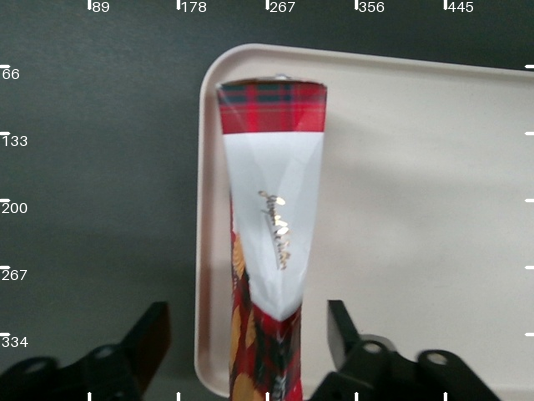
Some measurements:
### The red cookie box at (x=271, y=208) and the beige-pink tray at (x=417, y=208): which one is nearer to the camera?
the red cookie box

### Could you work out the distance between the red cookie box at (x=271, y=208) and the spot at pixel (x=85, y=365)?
81 millimetres

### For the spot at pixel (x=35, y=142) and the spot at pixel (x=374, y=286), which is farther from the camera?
the spot at pixel (x=374, y=286)

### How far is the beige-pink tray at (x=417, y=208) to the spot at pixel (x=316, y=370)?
155 millimetres

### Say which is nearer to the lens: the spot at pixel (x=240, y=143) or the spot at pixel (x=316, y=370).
the spot at pixel (x=240, y=143)

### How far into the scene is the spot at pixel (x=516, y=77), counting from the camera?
218 millimetres

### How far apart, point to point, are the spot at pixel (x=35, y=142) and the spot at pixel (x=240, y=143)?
169 millimetres

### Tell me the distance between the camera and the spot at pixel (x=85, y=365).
102 millimetres

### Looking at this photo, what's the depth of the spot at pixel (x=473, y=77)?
219 millimetres

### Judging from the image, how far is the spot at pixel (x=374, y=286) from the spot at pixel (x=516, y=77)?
176 millimetres

